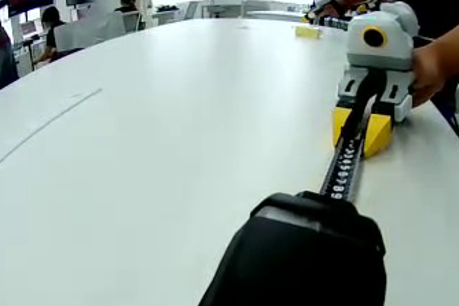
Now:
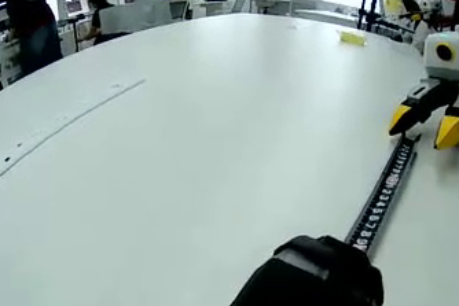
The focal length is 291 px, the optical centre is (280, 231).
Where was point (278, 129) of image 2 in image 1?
[240, 121]
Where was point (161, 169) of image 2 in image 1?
[125, 170]
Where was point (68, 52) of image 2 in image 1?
[24, 73]
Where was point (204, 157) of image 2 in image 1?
[168, 153]
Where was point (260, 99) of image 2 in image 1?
[219, 95]
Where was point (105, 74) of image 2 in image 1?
[62, 88]
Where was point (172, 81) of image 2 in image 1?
[130, 87]
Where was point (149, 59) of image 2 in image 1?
[105, 69]
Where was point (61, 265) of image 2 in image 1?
[30, 278]
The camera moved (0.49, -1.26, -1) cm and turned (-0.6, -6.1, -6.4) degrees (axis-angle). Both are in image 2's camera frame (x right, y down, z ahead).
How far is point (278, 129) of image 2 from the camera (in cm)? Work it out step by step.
Match in image 1: (240, 121)
Lens distortion: too large to triangulate
Depth: about 31.5 cm
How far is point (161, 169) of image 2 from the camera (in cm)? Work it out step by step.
Match in image 1: (125, 170)
Lens distortion: too large to triangulate
Depth: about 24.4 cm
